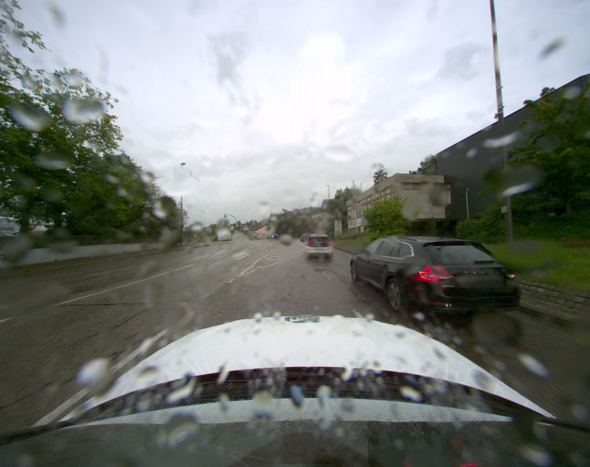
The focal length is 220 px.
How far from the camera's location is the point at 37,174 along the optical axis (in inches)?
497

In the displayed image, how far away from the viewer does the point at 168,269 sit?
1039cm

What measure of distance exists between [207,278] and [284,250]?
12.6m

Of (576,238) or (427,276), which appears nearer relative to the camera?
(427,276)

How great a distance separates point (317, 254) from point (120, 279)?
365 inches

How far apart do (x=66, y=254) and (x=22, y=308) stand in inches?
486

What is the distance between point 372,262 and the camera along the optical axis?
5334 millimetres

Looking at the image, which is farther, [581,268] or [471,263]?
[581,268]

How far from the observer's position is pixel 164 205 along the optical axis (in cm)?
2517

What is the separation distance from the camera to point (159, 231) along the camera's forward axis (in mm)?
30589

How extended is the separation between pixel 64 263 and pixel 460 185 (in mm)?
33093

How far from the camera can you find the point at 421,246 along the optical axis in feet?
12.5

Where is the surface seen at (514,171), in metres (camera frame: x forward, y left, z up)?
(11.68, -11.39, 3.18)

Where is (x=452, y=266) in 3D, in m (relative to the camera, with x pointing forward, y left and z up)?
(3.24, -2.24, -0.50)

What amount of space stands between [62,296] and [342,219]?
41758 millimetres

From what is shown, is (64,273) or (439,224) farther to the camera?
(439,224)

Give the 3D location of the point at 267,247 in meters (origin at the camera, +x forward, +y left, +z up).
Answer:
(25.10, 3.56, -1.72)

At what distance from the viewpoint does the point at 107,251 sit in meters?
16.9

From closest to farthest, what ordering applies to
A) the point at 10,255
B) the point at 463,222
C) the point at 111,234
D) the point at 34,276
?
the point at 34,276 → the point at 10,255 → the point at 463,222 → the point at 111,234

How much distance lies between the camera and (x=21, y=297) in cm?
597

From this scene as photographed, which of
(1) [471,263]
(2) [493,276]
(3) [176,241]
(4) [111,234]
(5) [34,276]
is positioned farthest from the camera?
(3) [176,241]

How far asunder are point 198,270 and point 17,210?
11.9 meters

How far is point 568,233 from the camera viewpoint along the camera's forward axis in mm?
10324
